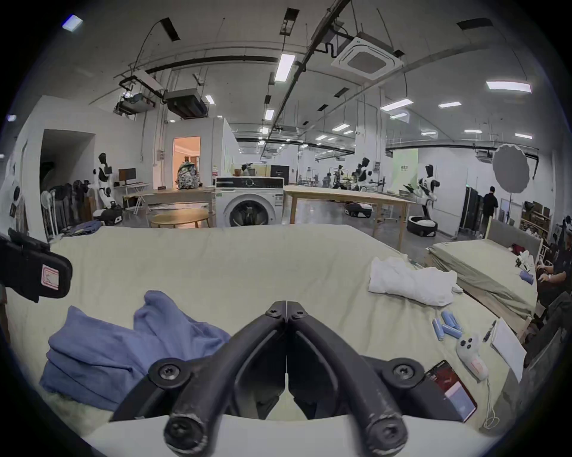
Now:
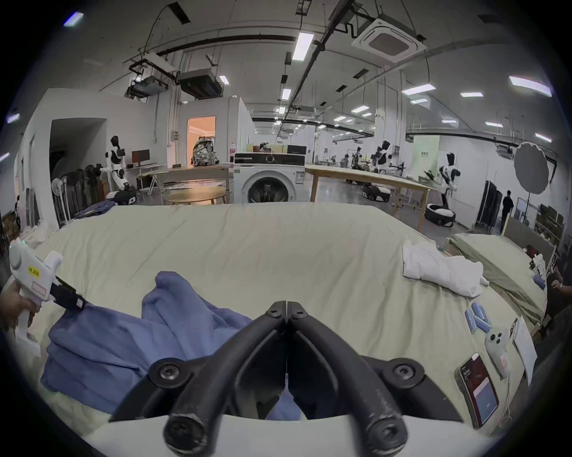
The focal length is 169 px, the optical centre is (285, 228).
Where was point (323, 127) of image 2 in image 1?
[306, 146]
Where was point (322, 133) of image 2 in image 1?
[305, 152]
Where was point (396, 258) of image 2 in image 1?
[363, 274]
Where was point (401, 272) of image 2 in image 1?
[366, 287]
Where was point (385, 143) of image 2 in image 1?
[365, 160]
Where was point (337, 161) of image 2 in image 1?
[319, 179]
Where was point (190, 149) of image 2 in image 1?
[175, 170]
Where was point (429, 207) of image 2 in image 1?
[410, 219]
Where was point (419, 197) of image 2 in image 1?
[400, 210]
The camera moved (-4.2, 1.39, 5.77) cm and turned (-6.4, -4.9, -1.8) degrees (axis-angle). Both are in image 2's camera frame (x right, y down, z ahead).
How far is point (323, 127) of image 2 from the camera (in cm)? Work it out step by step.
Same point in image 1: (306, 146)
Lens distortion: too large to triangulate
Depth by eye ≈ 656.9 cm
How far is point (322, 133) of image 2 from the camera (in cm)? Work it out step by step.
Same point in image 1: (305, 152)
Lens distortion: too large to triangulate
Depth by eye ≈ 669.9 cm
